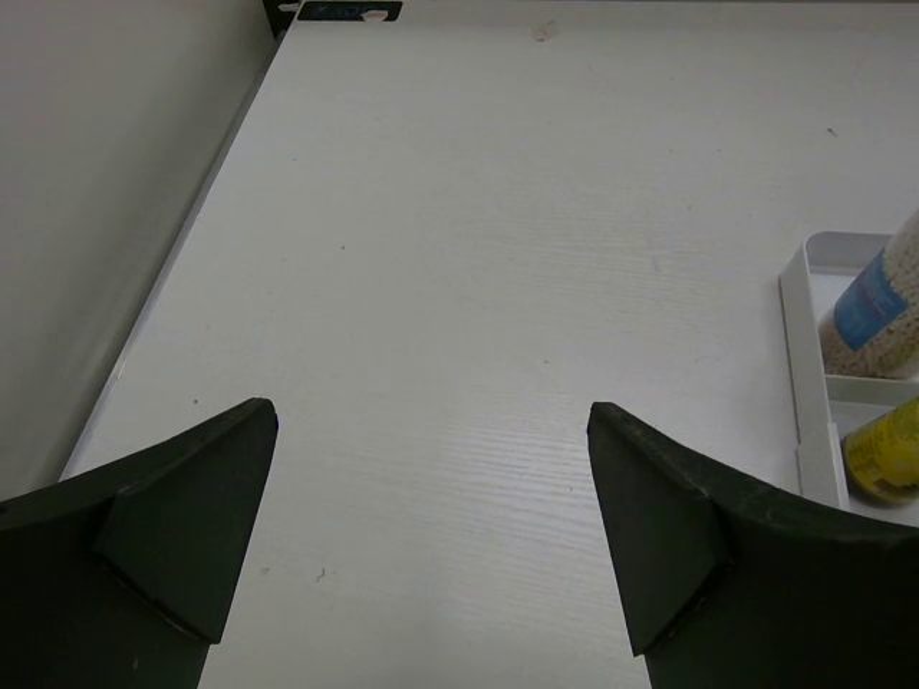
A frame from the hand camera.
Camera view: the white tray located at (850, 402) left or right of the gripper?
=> right
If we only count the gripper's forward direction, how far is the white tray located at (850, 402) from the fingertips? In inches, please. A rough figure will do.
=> ~4 in
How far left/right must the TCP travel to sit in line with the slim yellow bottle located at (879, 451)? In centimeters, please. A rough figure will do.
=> 22 cm to the right
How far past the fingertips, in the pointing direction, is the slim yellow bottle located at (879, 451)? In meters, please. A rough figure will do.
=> ~0.06 m
